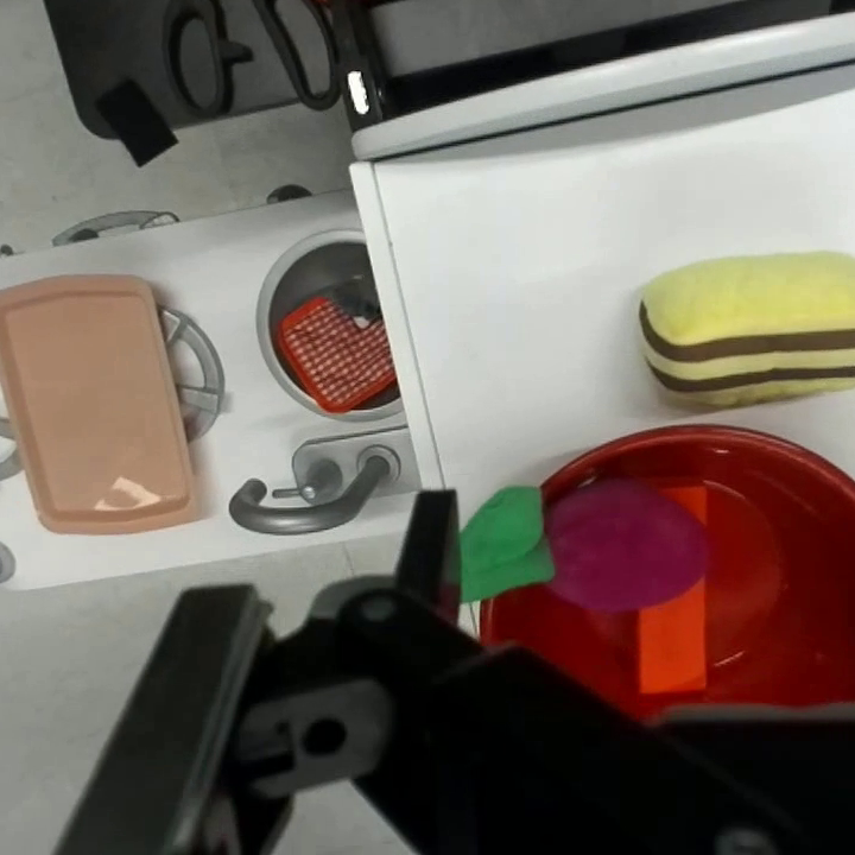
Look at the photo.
How wide does the salmon-pink tray measure? A rough figure will do.
about 15 cm

What's the z-distance of the glossy red bowl from the camera? A rough figure will do.
about 33 cm

How far into the scene is the purple plush toy, counting from the camera? A rough figure will do.
about 30 cm

Measure the salmon-pink tray for me, longest side. A rough figure will do.
about 22 cm

How distant is the glossy red bowl at x=834, y=575 from the bright orange strip at x=672, y=652? A rough figure will do.
about 7 cm

